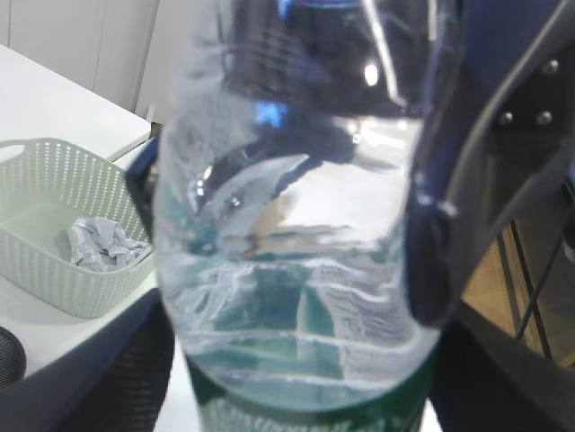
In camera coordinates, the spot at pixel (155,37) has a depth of 184.5 cm.
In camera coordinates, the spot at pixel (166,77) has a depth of 192.9 cm.
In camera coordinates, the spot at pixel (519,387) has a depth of 7.3 cm.
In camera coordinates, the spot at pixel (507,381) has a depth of 7.5 cm.
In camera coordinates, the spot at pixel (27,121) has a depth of 69.3 cm.
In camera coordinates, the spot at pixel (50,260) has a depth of 41.6 cm.
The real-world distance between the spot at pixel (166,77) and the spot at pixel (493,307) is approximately 181.7 cm.
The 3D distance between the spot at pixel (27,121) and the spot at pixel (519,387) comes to 77.8 cm.
